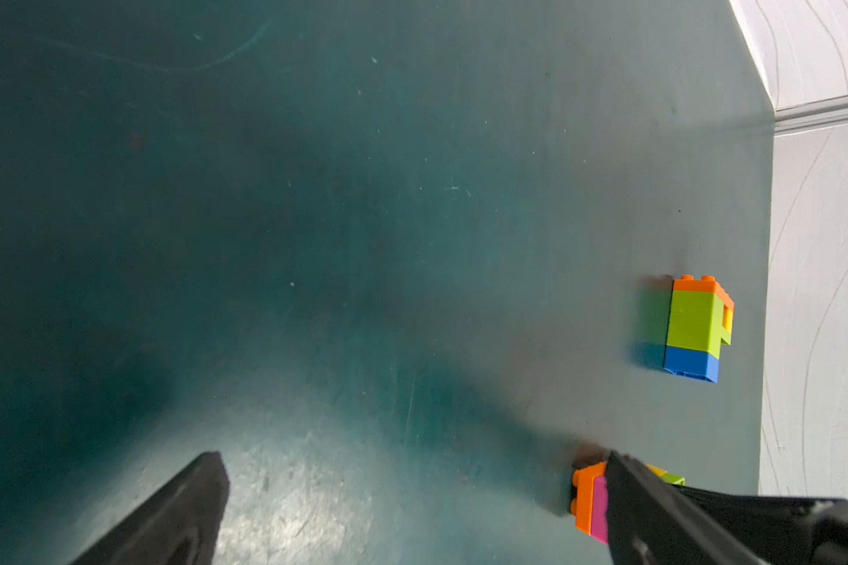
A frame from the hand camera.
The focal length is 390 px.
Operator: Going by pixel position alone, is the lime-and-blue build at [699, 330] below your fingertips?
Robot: no
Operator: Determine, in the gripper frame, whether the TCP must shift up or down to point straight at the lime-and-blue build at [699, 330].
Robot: down
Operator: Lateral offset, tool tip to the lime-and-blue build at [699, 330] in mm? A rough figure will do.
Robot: right 230 millimetres
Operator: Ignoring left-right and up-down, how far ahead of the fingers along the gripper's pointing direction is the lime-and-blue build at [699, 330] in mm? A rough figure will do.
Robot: 199 millimetres
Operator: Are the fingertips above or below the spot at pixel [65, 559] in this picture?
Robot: above
